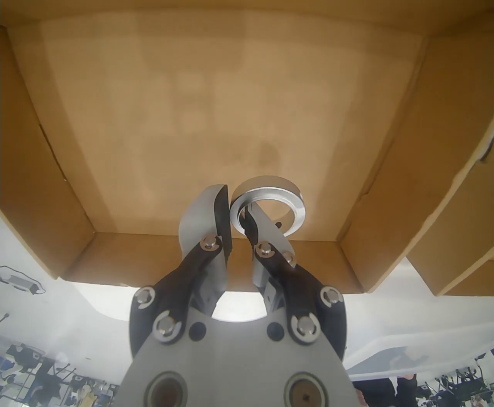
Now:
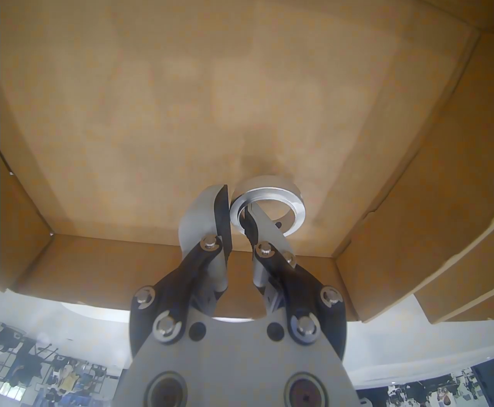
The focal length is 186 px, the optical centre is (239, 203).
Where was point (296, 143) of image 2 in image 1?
[293, 140]
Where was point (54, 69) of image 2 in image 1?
[110, 96]
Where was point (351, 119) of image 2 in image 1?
[334, 118]
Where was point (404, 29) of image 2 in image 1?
[366, 47]
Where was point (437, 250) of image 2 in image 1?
[416, 214]
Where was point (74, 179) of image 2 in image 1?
[118, 182]
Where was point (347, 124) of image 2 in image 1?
[331, 122]
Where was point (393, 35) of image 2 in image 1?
[358, 52]
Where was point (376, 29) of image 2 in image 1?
[344, 50]
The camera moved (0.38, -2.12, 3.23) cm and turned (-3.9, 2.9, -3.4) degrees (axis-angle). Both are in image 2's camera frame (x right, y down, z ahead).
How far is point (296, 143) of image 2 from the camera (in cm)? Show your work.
Match in image 1: (293, 140)
Lens distortion: small
Corrected for the turn = (293, 140) rotated by (3.9, -2.9, 3.4) degrees = (288, 130)
Shift in y = 130 - 143 = -13 px
Pixels from centre = 130 - 203 = -73 px
Depth = (focal length * move down - pixels from centre * move ahead) / shift = (186 * (-2.12) - (-73) * 3.23) / (-13) = (-394.32 - (-235.79)) / (-13) = -158.53 / (-13) = 12.2 cm
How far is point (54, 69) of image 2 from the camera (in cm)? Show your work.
Match in image 1: (110, 96)
Lens distortion: too large to triangulate
Estimated depth ~ 9.4 cm
